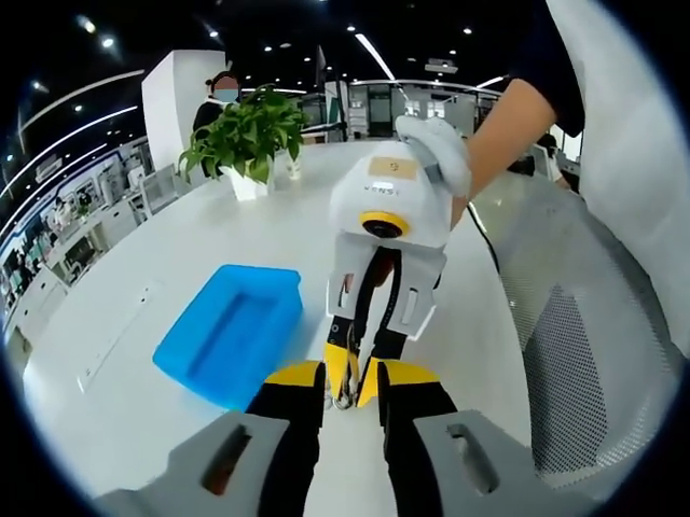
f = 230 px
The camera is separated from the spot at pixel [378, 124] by 5.259 meters.
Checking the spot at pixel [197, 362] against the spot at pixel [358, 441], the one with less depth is the spot at pixel [358, 441].
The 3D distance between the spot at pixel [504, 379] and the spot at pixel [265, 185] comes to 0.711 meters.
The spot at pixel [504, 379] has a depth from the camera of 0.167 meters.
